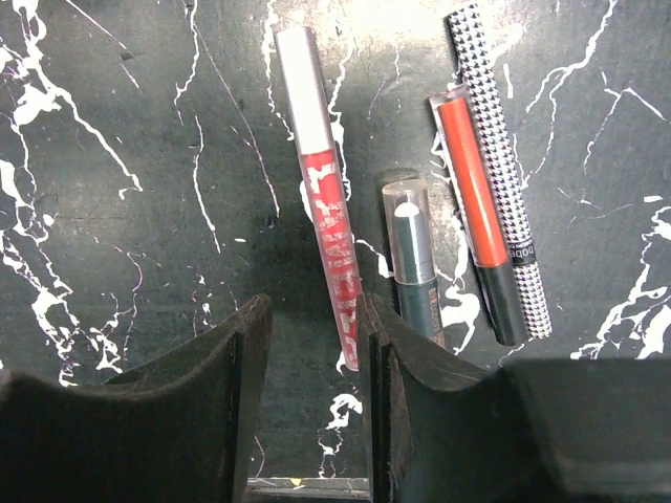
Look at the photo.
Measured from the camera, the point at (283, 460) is 21.2 cm away.
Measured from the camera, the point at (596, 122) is 14.7 cm away.
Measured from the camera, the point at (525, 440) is 3.4 cm away.
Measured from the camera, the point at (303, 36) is 13.4 cm away.
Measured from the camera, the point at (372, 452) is 10.8 cm away.
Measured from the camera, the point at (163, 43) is 14.3 cm away.
